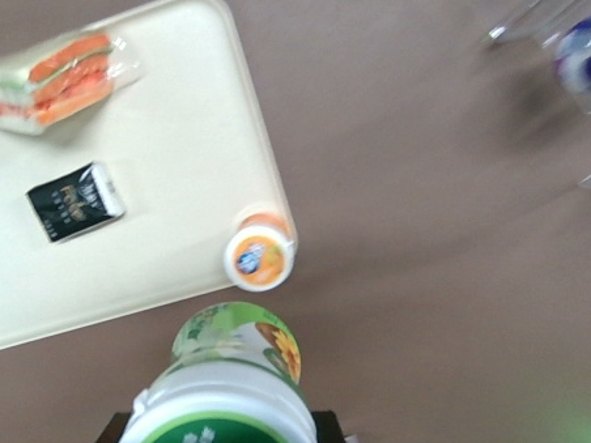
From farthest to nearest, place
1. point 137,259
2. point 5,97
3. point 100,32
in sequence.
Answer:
point 137,259 > point 100,32 > point 5,97

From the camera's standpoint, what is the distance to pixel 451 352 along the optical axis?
523 millimetres

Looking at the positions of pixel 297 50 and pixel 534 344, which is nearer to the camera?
pixel 297 50

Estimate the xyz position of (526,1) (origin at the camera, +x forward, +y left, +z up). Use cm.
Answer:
(45.7, -19.6, 18.7)

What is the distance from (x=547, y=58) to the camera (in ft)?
1.530

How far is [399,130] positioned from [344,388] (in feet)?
0.886

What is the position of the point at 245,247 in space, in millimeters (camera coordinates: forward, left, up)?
(411, 42, -22)

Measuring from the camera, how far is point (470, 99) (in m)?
0.474

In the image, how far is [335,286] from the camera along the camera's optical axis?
0.507 m

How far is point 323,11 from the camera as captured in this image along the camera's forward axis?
0.457 m

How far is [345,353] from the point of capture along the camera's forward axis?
1.711 ft

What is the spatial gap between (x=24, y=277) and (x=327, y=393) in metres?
0.341

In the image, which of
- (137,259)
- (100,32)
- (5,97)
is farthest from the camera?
(137,259)

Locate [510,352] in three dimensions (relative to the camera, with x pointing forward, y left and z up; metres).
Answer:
(0.524, -0.221, -0.135)

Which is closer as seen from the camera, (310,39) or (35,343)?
(310,39)

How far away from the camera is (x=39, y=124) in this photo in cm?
37.7

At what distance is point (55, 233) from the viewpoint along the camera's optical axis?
0.460 m

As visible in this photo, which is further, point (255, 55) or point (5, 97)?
point (255, 55)

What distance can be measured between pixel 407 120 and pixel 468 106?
5.6 centimetres

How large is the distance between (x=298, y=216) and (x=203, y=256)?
0.103 meters

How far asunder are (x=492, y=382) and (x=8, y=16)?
593 mm

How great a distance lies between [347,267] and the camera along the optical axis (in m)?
0.503

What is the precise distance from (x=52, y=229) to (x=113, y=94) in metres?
0.138
